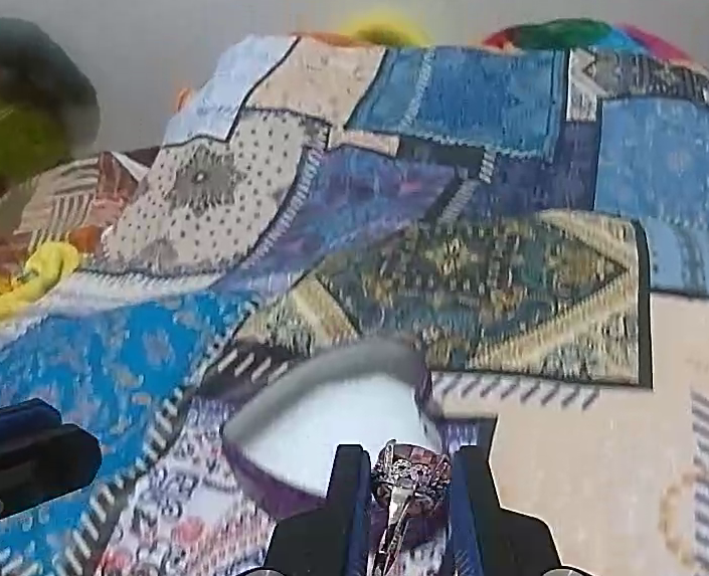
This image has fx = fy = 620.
depth of the spot at pixel (299, 307)
I need it in millimeters. A rough figure will do. Number only. 367
depth of the spot at pixel (559, 60)
I need it in millimeters. A rough figure will do. Number only. 745
depth of the spot at pixel (483, 565)
I need it in millimeters. A rough figure will do. Number only. 82
depth of the spot at pixel (337, 542)
I need it in millimeters. A rough figure will do. Number only. 89
depth of the spot at pixel (64, 174)
I need it in millimeters. A rough figure will do. Number only. 1176
depth of the spot at pixel (614, 281)
I need it in millimeters. A rough figure will do. Number only. 346
